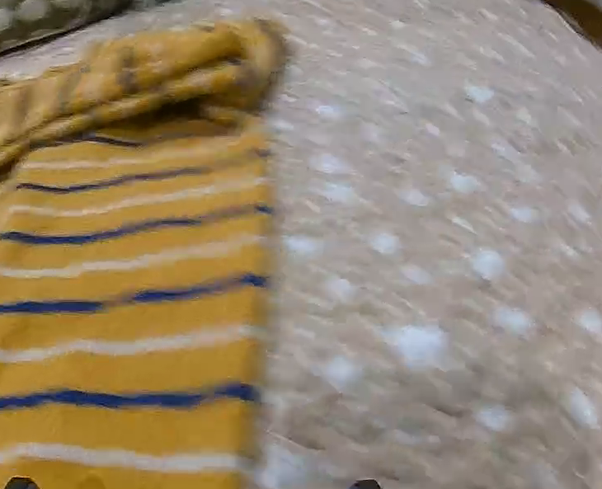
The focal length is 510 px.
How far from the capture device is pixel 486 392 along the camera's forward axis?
0.440ft

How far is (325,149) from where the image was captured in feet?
0.793

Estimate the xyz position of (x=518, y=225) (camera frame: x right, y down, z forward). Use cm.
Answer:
(8.7, -1.1, 18.9)

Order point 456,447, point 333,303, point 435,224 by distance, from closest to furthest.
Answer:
1. point 456,447
2. point 333,303
3. point 435,224

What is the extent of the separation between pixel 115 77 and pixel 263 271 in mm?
172

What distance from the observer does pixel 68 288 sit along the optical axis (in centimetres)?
17.1

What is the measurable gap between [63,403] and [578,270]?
18.2cm

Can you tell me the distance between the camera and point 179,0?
504 millimetres

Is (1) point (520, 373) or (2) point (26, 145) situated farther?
(2) point (26, 145)

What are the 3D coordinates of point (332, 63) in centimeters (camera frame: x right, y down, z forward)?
(2.6, -12.8, 34.1)

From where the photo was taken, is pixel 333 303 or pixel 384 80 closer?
pixel 333 303

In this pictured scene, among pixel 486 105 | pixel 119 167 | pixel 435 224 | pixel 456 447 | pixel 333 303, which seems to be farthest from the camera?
pixel 486 105

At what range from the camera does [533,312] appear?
15.5 centimetres

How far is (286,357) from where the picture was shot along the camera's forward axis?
149 mm

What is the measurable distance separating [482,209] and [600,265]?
0.173 feet

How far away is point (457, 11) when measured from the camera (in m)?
0.401

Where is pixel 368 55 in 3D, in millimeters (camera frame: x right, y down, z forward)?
(53, -137, 347)

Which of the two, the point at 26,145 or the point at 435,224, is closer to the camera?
the point at 435,224

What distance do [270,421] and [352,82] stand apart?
0.769 ft

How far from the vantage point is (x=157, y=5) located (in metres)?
0.513

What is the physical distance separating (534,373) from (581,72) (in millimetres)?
278

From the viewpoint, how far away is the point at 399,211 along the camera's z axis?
0.657 ft

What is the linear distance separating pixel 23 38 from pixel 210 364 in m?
0.598
